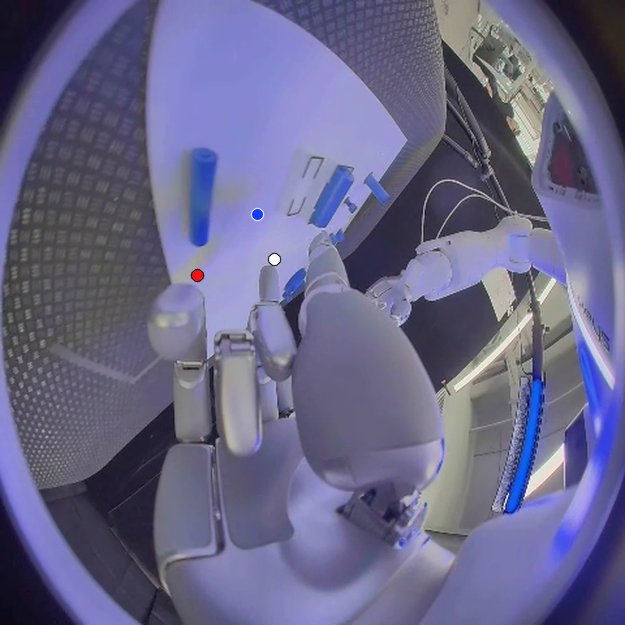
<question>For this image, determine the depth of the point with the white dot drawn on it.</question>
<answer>243 millimetres</answer>
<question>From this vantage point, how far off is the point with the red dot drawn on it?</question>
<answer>143 millimetres</answer>
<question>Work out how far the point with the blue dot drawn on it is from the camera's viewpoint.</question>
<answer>148 millimetres</answer>
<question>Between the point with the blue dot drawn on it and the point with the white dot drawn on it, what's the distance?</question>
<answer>96 millimetres</answer>
